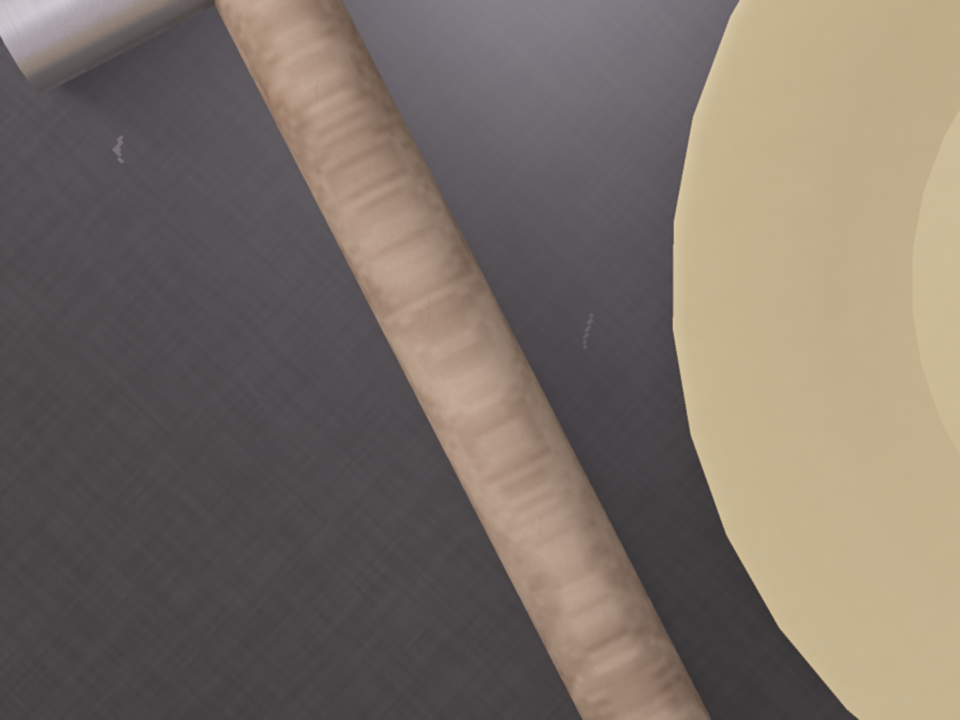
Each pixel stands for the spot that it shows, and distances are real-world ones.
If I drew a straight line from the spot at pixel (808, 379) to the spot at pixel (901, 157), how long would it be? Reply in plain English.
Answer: Going straight from the spot at pixel (808, 379) to the spot at pixel (901, 157) covers 2.1 inches.
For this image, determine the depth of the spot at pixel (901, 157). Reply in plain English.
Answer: The distance between the lens and the spot at pixel (901, 157) is 17.4 inches.
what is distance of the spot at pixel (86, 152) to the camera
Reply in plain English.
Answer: The distance from the camera to the spot at pixel (86, 152) is 17.6 inches.
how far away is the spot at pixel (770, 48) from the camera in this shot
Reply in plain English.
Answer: The spot at pixel (770, 48) lies at roughly 16.8 inches from the camera.
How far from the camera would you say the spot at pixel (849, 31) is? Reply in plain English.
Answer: The spot at pixel (849, 31) is at a depth of 17.0 inches.
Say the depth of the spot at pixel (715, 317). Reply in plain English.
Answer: The spot at pixel (715, 317) has a depth from the camera of 16.8 inches.
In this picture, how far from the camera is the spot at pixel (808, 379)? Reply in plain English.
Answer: Measured from the camera, the spot at pixel (808, 379) is 17.1 inches away.
